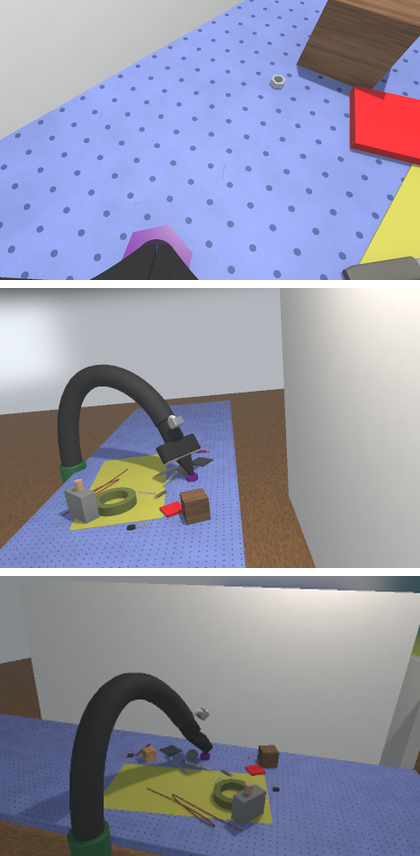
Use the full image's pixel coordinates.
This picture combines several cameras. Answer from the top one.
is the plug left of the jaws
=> no
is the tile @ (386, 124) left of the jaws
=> no
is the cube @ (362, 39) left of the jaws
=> no
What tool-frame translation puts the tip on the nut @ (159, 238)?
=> right by 0.000 m, then up by 0.005 m, then forward by 0.008 m
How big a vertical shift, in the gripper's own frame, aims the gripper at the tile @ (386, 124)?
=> up by 0.064 m
